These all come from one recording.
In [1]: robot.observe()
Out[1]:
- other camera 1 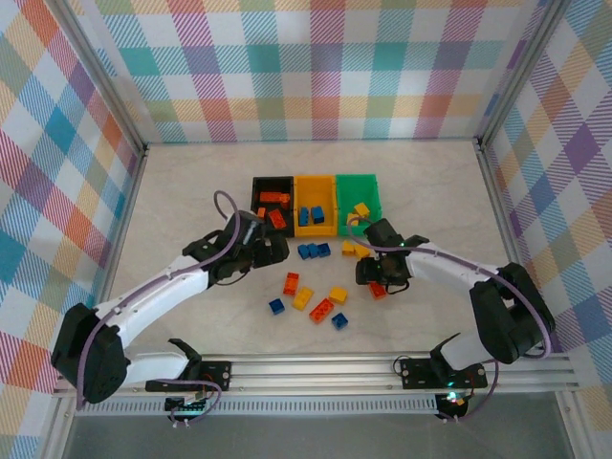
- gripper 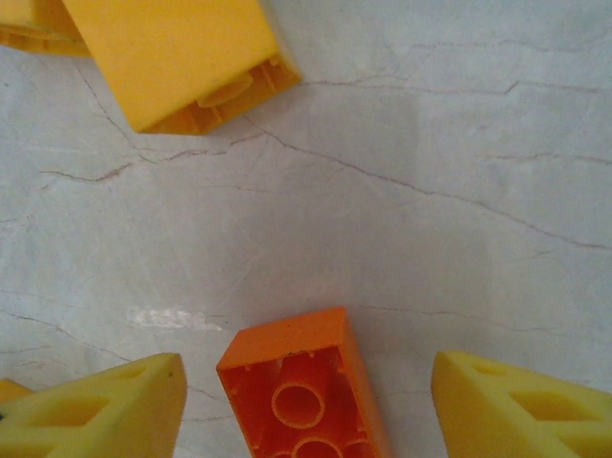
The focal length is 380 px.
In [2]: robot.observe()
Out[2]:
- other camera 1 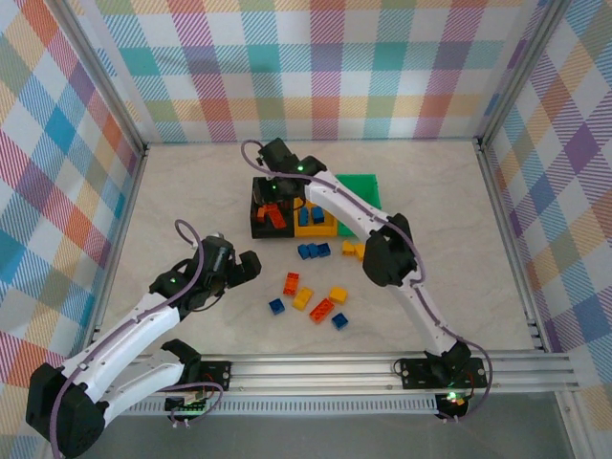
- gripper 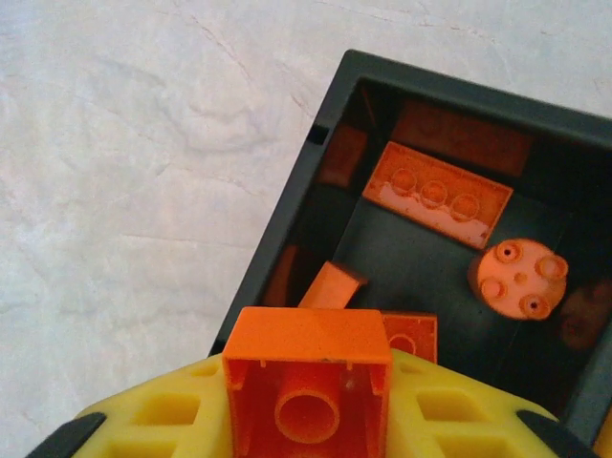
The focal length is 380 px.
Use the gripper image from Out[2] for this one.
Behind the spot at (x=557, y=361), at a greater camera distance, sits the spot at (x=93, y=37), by 0.164 metres.
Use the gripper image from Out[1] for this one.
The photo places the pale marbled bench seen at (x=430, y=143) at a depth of 0.093 metres.
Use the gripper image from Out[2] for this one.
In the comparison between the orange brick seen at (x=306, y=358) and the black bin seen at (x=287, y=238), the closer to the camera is the orange brick.
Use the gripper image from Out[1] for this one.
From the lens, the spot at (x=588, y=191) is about 0.090 metres away.
